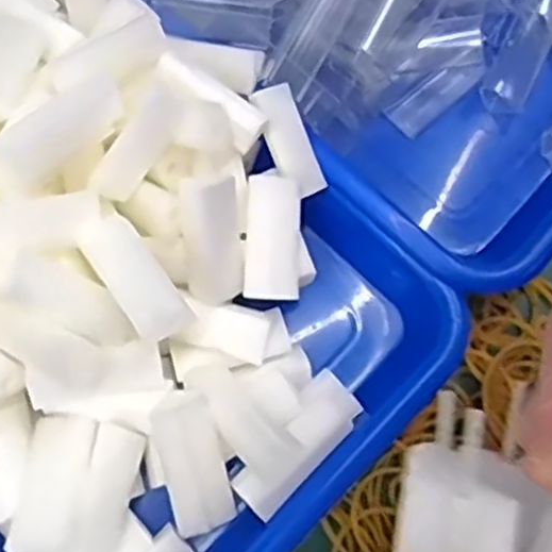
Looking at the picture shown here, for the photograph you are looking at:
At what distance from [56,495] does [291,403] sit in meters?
0.085

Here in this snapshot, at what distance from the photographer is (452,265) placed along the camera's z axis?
301 mm

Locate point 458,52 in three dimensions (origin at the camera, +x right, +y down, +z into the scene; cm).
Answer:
(8.0, -9.7, 32.5)

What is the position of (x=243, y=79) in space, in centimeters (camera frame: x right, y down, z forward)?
(-1.3, -7.9, 29.8)

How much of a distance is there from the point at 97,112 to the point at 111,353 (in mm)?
85

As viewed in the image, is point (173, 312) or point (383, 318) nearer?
point (173, 312)

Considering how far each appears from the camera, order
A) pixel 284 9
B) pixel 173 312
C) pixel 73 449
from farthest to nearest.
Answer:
pixel 284 9 → pixel 73 449 → pixel 173 312

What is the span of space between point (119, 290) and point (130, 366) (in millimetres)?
27

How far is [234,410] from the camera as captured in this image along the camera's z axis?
0.871 ft

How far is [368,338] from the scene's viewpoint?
313 mm

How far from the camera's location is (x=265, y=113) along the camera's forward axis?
287 millimetres

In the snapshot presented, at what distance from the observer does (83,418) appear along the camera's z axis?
27.9cm

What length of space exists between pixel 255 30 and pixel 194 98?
73mm

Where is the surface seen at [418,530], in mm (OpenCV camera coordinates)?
(31, 55, 180)

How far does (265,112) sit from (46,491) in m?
0.154

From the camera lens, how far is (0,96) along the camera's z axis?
0.878 feet

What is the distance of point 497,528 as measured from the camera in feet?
0.578

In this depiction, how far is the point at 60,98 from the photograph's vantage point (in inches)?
10.48

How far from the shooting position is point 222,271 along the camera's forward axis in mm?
278

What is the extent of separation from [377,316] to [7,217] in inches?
5.89

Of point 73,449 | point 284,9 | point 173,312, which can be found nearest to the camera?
point 173,312

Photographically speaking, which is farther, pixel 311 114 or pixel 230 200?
pixel 311 114

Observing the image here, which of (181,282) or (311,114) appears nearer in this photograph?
(181,282)
